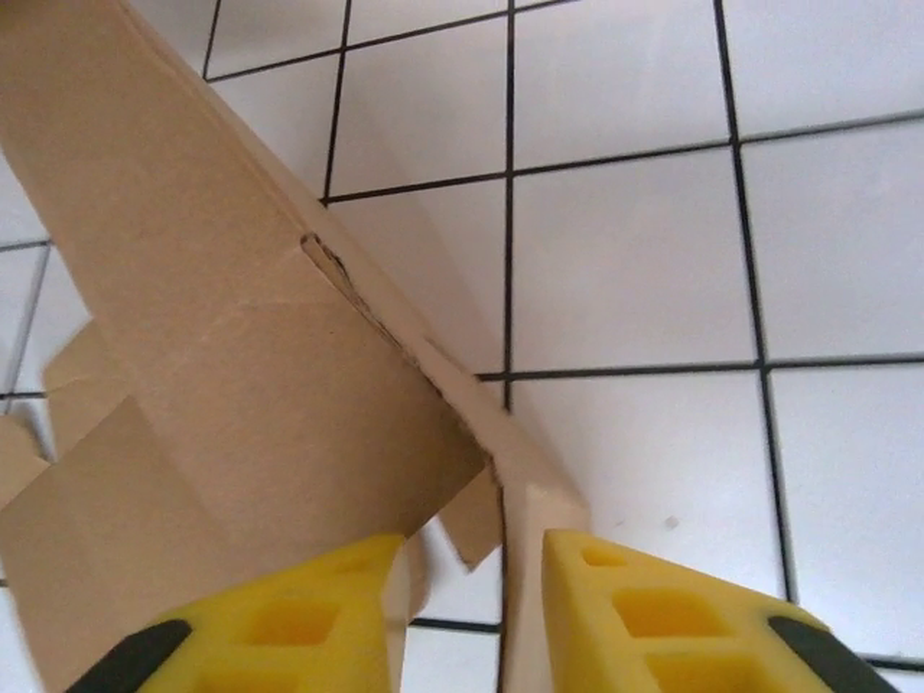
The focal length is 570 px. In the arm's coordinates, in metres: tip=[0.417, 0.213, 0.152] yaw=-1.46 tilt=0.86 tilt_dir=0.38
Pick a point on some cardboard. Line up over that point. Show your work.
Cardboard: at (296, 422)
Going straight down, the gripper lands at: (581, 562)
Error right in the picture ≈ -0.032 m
Error up in the picture ≈ 0.026 m
Picture right, in the arm's axes = (cos(yaw), sin(yaw)) = (cos(-1.46), sin(-1.46)) = (0.111, -0.994)
Picture up, in the arm's axes = (-sin(yaw), cos(yaw)) = (0.994, 0.111)
Move = error right · picture right + error up · picture up = -0.032 · (0.111, -0.994) + 0.026 · (0.994, 0.111) = (0.022, 0.035) m
Target = tip + move = (0.417, 0.213) + (0.022, 0.035) = (0.439, 0.248) m
Length of the move = √(0.022² + 0.035²) = 0.041 m
Lined up already (within 0.02 m)? 0.041 ≥ 0.02, so no
